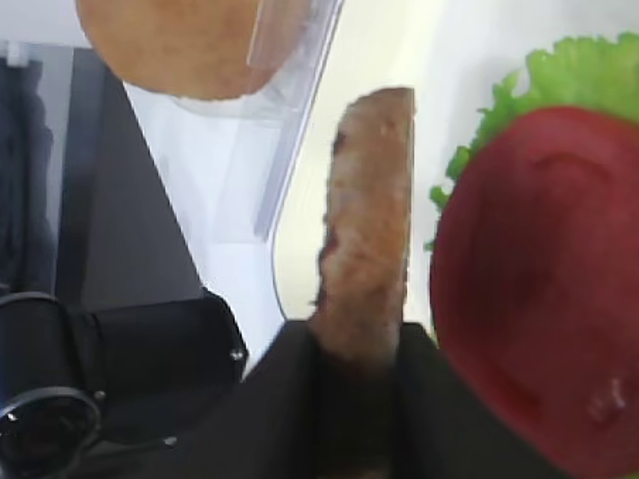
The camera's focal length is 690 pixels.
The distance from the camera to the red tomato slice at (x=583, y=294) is 14 cm.
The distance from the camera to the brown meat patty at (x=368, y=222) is 11 cm.
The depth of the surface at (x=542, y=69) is 16 cm.
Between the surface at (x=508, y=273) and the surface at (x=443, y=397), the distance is 8 cm.
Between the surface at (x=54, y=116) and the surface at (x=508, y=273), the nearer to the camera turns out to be the surface at (x=508, y=273).
